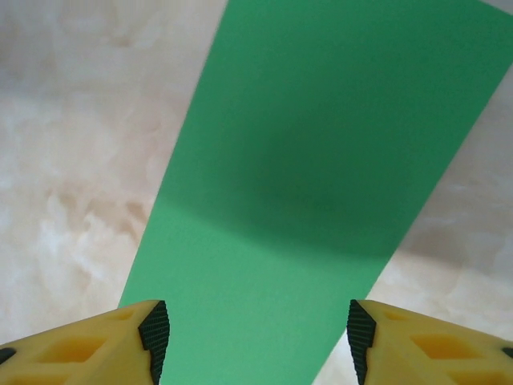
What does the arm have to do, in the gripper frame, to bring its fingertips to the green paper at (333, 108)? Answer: Right 1.1 inches, up 2.0 inches, forward 1.8 inches.
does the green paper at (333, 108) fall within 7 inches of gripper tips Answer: Yep.
